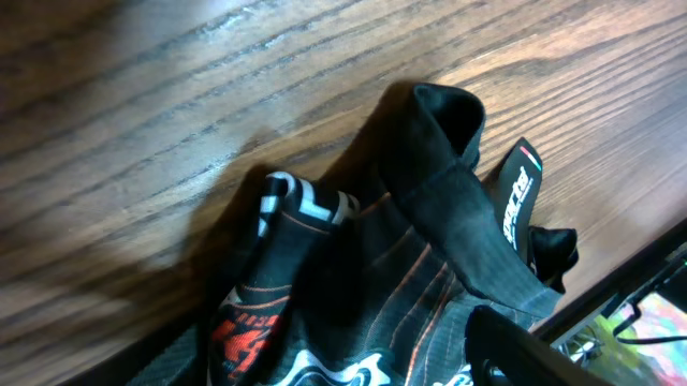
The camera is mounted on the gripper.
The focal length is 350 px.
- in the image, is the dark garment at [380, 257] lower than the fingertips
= no
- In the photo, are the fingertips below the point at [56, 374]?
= no
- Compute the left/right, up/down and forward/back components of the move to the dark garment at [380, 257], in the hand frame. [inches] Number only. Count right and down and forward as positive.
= (+0.4, -1.0, -0.2)
